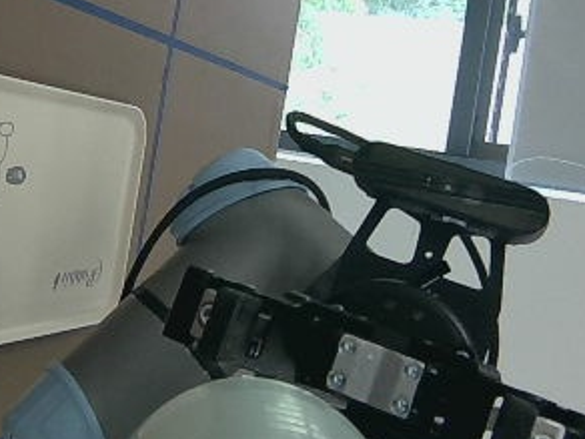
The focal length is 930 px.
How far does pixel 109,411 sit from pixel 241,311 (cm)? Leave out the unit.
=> 18.0
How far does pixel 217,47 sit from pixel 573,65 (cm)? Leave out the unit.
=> 127.7
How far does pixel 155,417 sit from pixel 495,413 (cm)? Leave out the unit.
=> 17.6
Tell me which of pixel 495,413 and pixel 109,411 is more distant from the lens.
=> pixel 109,411
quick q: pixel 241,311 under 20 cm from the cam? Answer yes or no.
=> No
